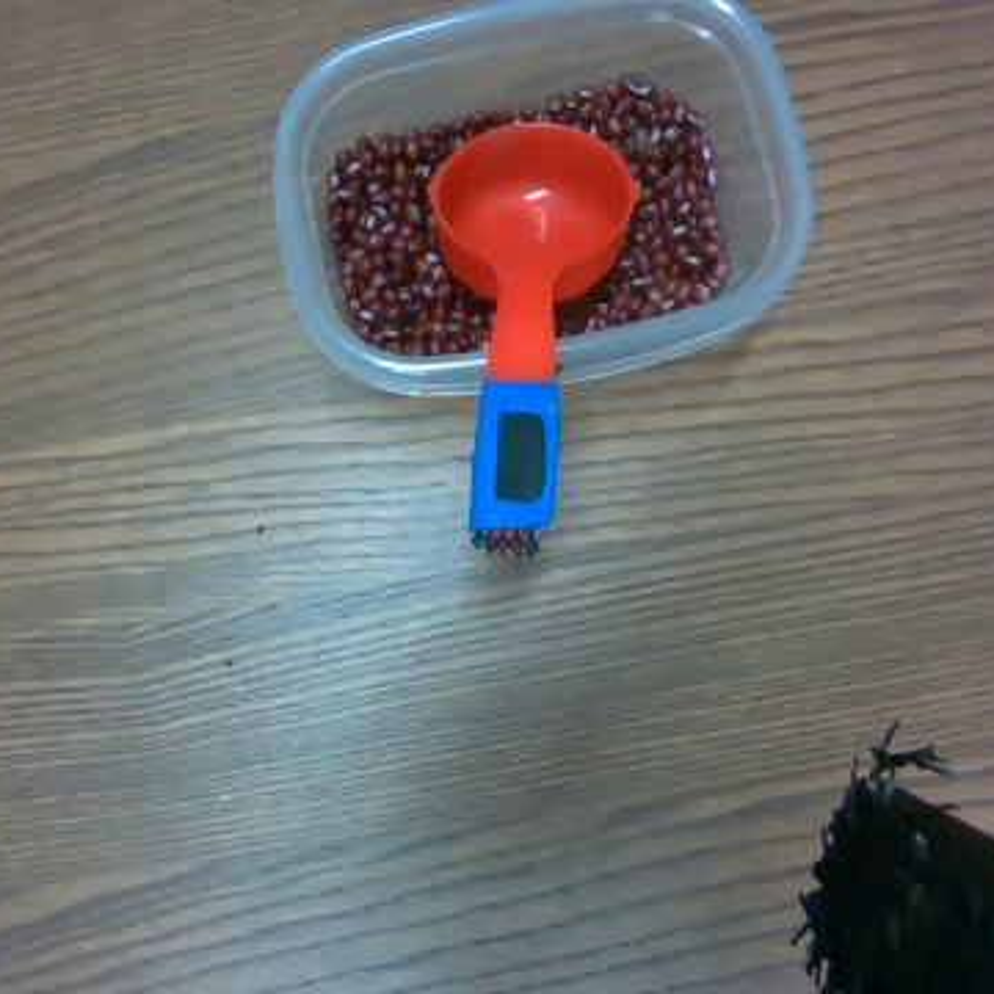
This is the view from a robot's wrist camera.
Prompt: Does the ray from the fingers go within 0.04 metres of the orange scoop?
Response: Nope.

Prompt: Looking at this frame, how far are the fingertips from the container located at (503,53), in m?
Response: Around 0.267 metres.

Prompt: In the approach direction, what's the distance between the fingertips and the orange scoop, in m?
Response: Around 0.261 metres.

